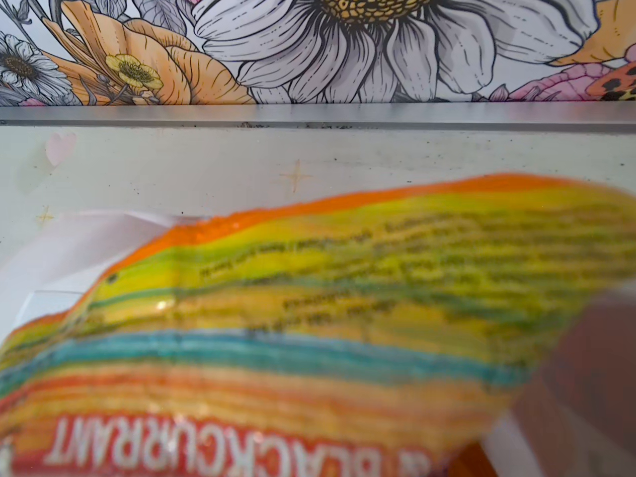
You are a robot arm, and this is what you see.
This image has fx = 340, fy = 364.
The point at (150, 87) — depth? Depth: 393 millimetres.
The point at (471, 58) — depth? Depth: 323 millimetres.
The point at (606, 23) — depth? Depth: 287 millimetres.
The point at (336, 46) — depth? Depth: 316 millimetres.
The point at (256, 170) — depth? Depth: 363 millimetres.
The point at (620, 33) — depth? Depth: 294 millimetres.
